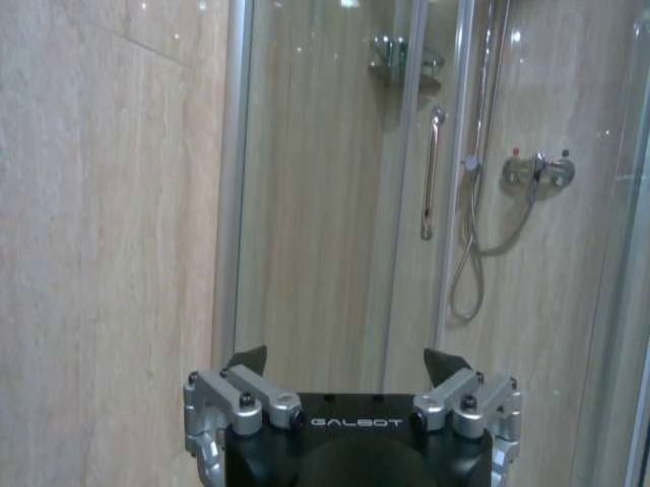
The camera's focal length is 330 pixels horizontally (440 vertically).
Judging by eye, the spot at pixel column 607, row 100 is 105 centimeters from the camera.
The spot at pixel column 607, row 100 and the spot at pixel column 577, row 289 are 46 centimeters apart.
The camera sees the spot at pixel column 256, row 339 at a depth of 84 centimeters.
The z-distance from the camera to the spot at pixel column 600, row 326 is 105 centimeters.
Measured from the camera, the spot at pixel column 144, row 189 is 63 centimeters away.
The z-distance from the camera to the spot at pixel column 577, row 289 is 111 centimeters.
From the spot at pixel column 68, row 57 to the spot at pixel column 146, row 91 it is 12 centimeters.
